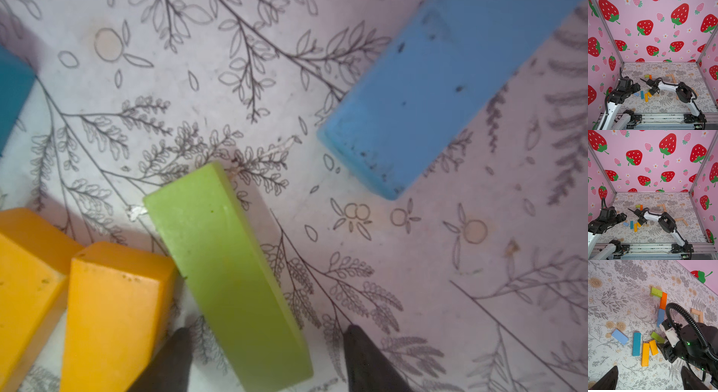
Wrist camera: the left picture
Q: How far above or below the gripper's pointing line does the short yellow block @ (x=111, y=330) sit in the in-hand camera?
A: Up 1.5 cm.
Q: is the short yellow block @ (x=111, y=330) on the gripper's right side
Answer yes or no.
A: No.
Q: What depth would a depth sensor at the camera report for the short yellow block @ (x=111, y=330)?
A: 8.3 cm.
